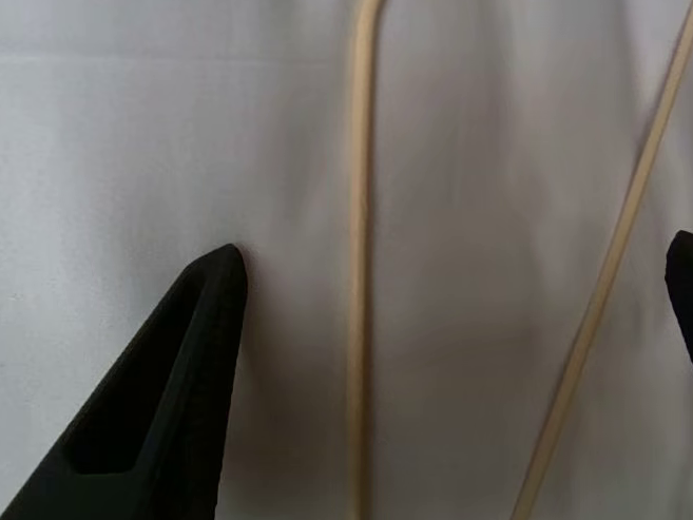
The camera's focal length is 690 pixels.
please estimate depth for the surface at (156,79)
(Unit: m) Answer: 0.125 m
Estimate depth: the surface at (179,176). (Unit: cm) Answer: 12.8 cm
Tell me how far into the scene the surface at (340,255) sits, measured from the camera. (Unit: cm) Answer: 14.9 cm
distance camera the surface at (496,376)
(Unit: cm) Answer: 17.8 cm
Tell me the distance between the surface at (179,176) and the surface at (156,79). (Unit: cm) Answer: 1.7 cm
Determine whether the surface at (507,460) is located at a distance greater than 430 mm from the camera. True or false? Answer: false
